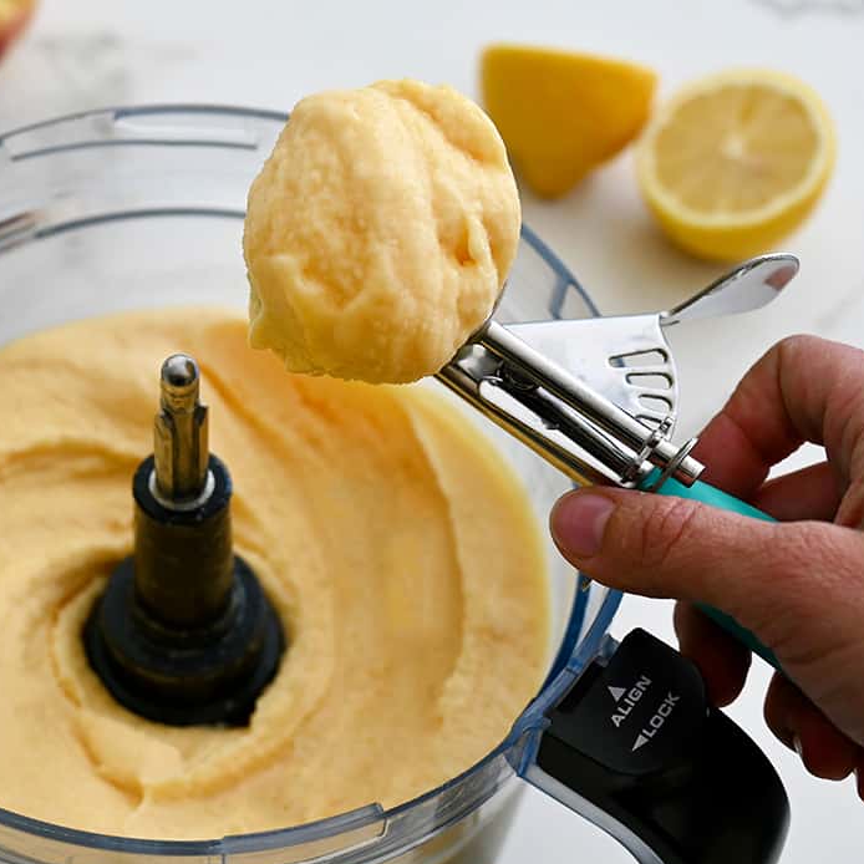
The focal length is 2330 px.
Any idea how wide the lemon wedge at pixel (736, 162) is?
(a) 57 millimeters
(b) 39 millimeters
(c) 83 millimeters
a
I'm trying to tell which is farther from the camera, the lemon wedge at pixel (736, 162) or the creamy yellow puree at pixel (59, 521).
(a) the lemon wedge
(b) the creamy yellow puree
a
